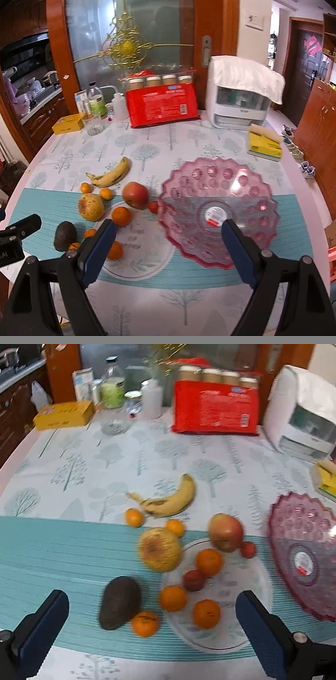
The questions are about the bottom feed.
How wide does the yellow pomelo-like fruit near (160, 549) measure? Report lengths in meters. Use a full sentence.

The span of the yellow pomelo-like fruit near (160, 549) from edge to edge is 0.066 meters.

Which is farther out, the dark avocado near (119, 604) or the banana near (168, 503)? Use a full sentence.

Between the dark avocado near (119, 604) and the banana near (168, 503), the more distant from the lens is the banana.

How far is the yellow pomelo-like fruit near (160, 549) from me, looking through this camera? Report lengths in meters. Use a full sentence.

Looking through the camera, the yellow pomelo-like fruit near (160, 549) is about 0.304 meters away.

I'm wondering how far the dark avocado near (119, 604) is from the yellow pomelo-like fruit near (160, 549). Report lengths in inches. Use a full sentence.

The 3D distance between the yellow pomelo-like fruit near (160, 549) and the dark avocado near (119, 604) comes to 3.8 inches.

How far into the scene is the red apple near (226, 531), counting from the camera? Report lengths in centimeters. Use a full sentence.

The red apple near (226, 531) has a depth from the camera of 32.4 centimeters.

